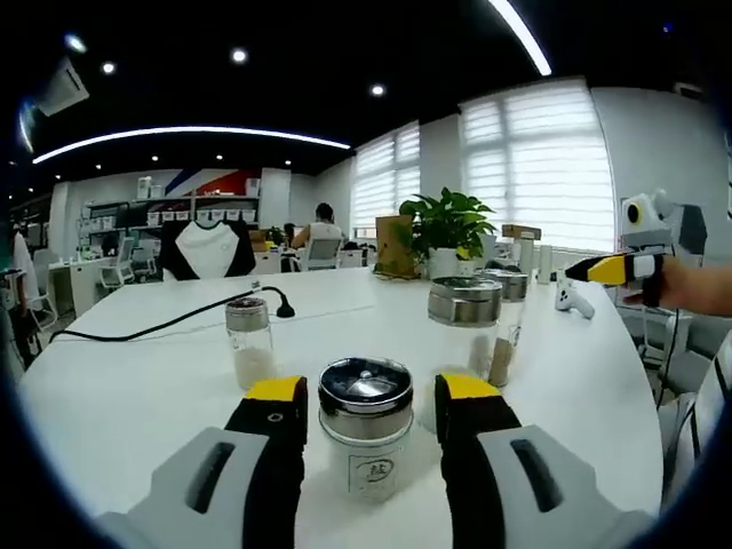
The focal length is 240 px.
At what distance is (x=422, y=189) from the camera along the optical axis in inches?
115.36

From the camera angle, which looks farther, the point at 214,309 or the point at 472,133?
the point at 472,133

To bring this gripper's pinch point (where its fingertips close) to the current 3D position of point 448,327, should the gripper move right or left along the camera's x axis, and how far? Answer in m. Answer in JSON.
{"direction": "right", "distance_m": 0.051}

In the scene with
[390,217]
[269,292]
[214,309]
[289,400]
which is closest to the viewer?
[289,400]

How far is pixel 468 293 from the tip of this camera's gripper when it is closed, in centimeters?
7.4

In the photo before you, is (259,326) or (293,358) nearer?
(259,326)

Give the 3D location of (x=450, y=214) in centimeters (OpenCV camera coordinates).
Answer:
(28.4, -21.4, 85.0)

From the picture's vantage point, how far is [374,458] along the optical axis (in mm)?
94

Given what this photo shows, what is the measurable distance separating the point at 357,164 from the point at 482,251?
381.3 cm

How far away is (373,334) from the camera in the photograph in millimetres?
378

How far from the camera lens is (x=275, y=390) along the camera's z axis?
0.086m

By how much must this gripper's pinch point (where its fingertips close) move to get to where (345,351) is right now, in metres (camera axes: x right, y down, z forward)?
(-0.035, 0.057, 0.187)

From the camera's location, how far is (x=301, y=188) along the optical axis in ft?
16.965

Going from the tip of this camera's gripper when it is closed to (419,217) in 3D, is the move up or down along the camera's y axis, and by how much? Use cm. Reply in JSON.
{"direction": "up", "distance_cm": 25.7}

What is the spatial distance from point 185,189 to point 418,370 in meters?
5.437

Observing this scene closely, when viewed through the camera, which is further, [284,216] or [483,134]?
[284,216]

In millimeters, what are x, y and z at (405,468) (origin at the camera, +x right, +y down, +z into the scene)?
(21, 134, 123)

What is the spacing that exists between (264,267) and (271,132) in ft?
6.784

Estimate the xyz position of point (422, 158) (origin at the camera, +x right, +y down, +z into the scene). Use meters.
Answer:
(0.640, -1.493, 2.879)

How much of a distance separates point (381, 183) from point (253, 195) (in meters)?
2.664

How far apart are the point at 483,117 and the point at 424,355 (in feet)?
9.480

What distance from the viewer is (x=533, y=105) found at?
1.630 meters

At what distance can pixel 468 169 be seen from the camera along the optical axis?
242.0 centimetres

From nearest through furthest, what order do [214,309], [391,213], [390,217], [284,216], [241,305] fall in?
[241,305]
[214,309]
[390,217]
[391,213]
[284,216]

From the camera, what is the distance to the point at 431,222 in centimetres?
84.5

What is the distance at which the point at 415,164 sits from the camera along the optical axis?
306.3cm

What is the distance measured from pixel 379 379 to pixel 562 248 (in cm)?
234.5
